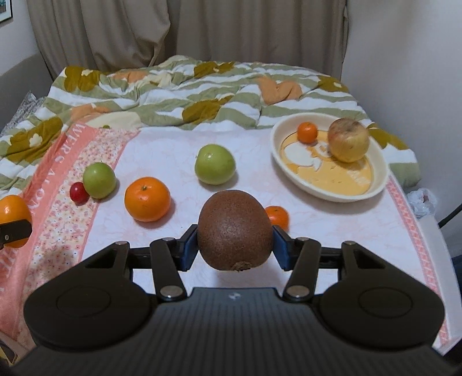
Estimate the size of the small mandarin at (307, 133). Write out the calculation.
True size ≈ 3.8 cm
Edge pixels: (296, 131), (318, 135)
Size in pixels = √((318 - 296)² + (135 - 131)²) = 22 px
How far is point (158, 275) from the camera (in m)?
0.07
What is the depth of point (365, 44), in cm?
84.6
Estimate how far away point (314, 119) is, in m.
0.38
